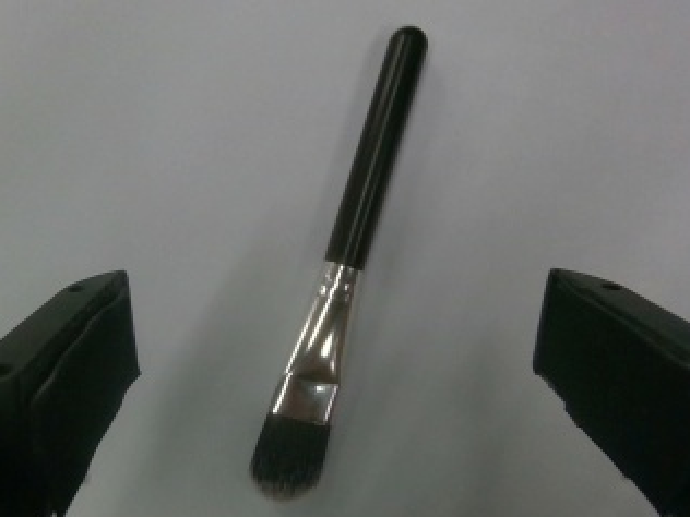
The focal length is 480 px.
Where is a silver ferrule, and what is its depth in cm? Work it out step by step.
Pixel: (311, 382)
Endpoints: (298, 418), (342, 265)
Size in pixels = √((342 − 298)² + (418 − 265)²) = 159 px
Real size ≈ 4.5 cm
Depth = focal length × real size ÷ size in pixels = 480 × 4.5 ÷ 159 = 13.6 cm
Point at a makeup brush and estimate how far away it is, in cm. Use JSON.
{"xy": [287, 461], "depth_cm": 13.4}
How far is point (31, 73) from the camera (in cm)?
15.1
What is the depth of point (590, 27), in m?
0.144
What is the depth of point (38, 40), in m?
0.151
